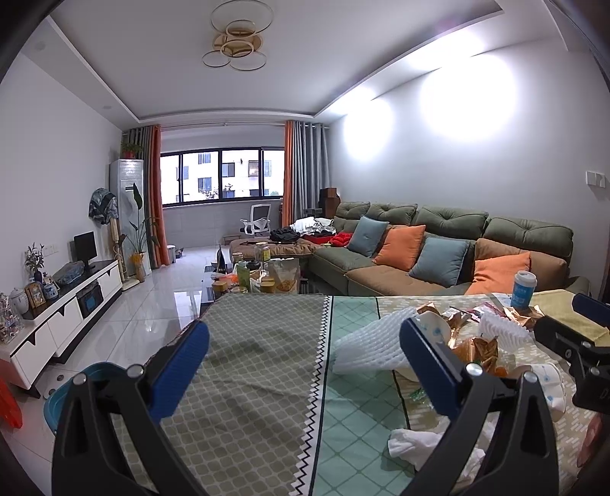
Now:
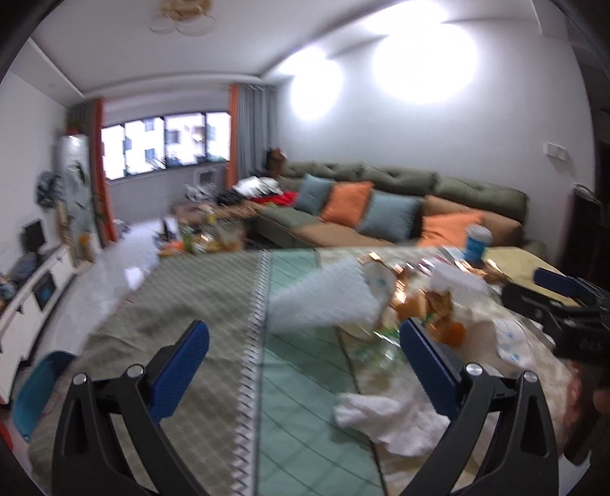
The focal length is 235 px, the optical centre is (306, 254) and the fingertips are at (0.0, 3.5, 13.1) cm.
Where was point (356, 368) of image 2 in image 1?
[409, 408]
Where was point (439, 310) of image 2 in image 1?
[485, 355]
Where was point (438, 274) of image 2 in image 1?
[486, 322]
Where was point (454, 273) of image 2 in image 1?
[501, 321]
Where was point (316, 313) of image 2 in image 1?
[376, 357]
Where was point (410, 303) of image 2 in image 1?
[459, 349]
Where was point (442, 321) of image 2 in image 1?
[487, 366]
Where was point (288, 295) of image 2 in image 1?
[351, 339]
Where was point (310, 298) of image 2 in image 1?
[371, 343]
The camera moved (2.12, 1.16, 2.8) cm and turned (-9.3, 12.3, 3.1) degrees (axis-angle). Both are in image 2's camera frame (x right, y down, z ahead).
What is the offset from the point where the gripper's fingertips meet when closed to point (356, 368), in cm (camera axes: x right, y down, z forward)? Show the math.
In image 1: (409, 408)
Lens distortion: too large to triangulate
Depth by eye: about 19.5 cm
Right of the camera: about 4.6 cm
Down from the camera: about 10.6 cm
Offset = (right, down, depth) - fingertips = (4.6, 10.6, 19.5) - (0.0, 3.5, 13.1) = (4.6, 7.1, 6.4) cm
Between the fingers? no
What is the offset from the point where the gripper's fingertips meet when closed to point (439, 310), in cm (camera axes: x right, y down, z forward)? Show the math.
In image 1: (485, 355)
Lens distortion: too large to triangulate
Depth by eye: about 21.0 cm
Right of the camera: about 13.7 cm
Down from the camera: about 5.8 cm
Offset = (right, down, depth) - fingertips = (13.7, 5.8, 21.0) - (0.0, 3.5, 13.1) = (13.7, 2.3, 7.9) cm
Between the fingers? no
